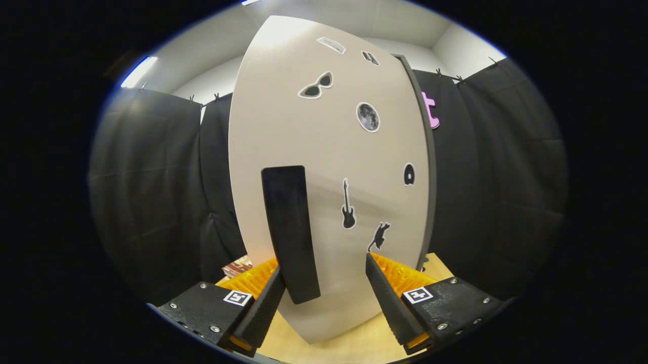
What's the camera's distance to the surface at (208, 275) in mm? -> approximately 773 mm
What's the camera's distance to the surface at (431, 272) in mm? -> approximately 597 mm
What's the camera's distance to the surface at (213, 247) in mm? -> approximately 856 mm
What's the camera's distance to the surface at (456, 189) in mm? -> approximately 735 mm
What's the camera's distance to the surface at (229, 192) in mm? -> approximately 898 mm
